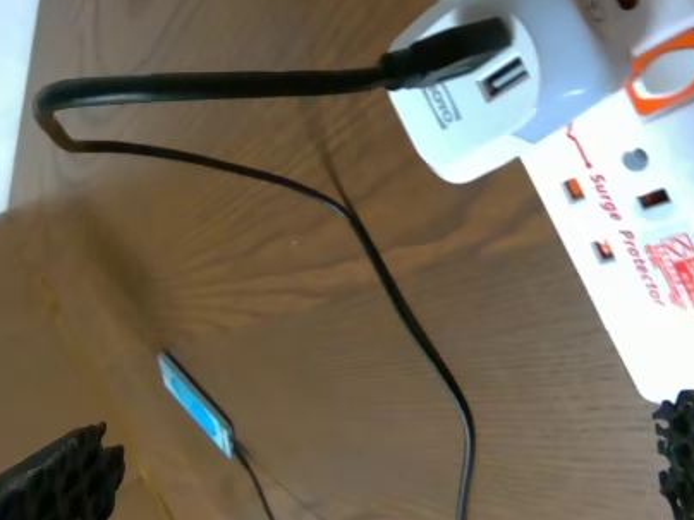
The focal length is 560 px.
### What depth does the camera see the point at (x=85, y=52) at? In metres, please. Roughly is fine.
Around 0.48 metres.

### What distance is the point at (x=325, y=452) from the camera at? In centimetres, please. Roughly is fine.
It's roughly 47 centimetres from the lens.

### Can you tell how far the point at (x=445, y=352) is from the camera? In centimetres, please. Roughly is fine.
That's 30 centimetres.

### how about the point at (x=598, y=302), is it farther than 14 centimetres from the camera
Yes.

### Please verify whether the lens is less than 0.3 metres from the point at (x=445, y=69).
Yes.

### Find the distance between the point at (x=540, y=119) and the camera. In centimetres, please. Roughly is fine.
The depth is 14 centimetres.

